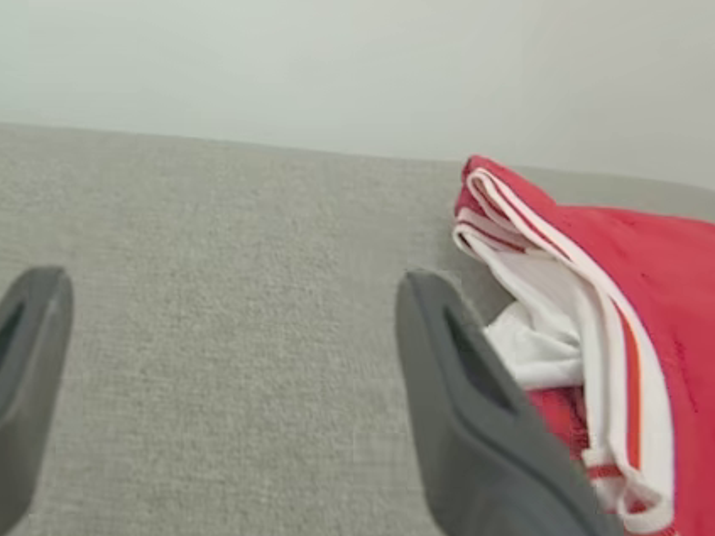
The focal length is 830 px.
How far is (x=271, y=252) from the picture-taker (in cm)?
32.3

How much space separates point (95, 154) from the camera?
373 millimetres

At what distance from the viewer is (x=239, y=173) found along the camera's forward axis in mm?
380

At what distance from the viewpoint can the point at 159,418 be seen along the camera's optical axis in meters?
0.240

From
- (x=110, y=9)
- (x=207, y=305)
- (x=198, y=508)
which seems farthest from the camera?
(x=110, y=9)

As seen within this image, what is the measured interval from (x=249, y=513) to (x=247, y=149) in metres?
0.225

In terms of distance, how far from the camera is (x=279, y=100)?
60.2cm

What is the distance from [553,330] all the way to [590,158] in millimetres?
420

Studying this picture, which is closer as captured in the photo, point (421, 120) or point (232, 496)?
point (232, 496)

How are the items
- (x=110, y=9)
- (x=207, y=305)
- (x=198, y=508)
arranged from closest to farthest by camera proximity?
(x=198, y=508)
(x=207, y=305)
(x=110, y=9)

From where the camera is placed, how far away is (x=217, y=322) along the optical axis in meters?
0.280

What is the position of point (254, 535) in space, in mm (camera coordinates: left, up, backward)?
(27, -67, -217)

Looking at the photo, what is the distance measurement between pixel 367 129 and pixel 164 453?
1.401 ft

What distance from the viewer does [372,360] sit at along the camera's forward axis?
0.921ft

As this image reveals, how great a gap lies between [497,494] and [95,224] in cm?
26.6

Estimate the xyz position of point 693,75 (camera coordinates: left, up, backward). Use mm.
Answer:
(-244, 142, -635)

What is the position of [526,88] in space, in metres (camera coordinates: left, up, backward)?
(-0.122, 0.132, -0.622)

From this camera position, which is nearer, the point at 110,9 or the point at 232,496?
the point at 232,496

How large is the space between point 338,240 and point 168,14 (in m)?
0.295

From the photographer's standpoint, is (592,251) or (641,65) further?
(641,65)

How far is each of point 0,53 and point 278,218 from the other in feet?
1.072

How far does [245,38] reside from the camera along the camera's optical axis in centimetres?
57.1

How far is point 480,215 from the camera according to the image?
1.067ft
